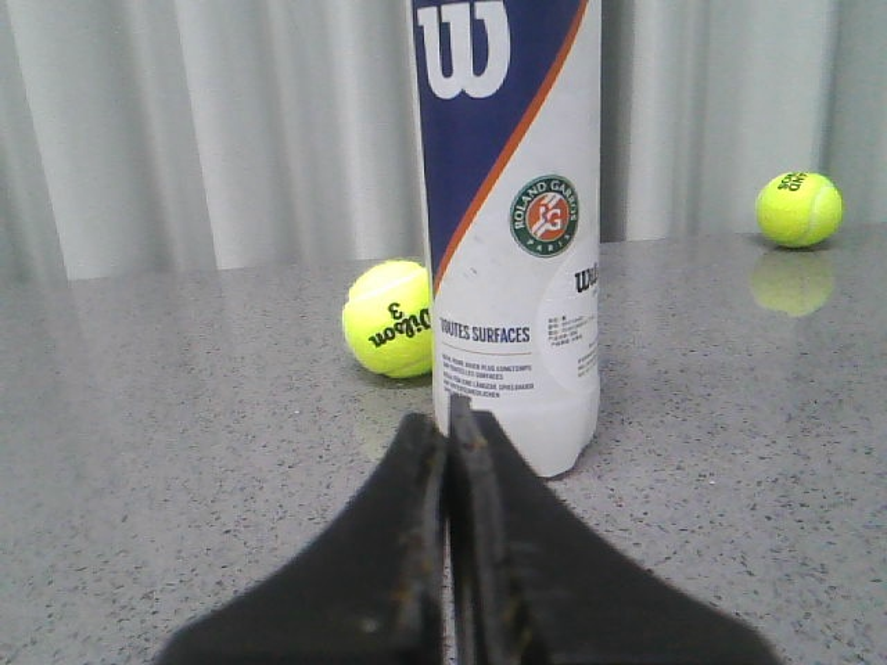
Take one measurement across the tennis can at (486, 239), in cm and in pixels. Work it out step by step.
True size ≈ 6.8 cm
Edges: (426, 239), (599, 239)
Size in pixels = 599 - 426 = 173 px
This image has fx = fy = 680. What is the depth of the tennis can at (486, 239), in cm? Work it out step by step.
Depth = focal length * true size / size in pixels = 680 * 6.8 / 173 = 26.7 cm
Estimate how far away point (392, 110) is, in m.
0.65
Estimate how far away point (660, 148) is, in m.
0.65
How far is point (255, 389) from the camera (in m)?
0.40
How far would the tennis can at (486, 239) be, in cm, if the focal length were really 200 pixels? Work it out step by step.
Depth = focal length * true size / size in pixels = 200 * 6.8 / 173 = 7.9 cm
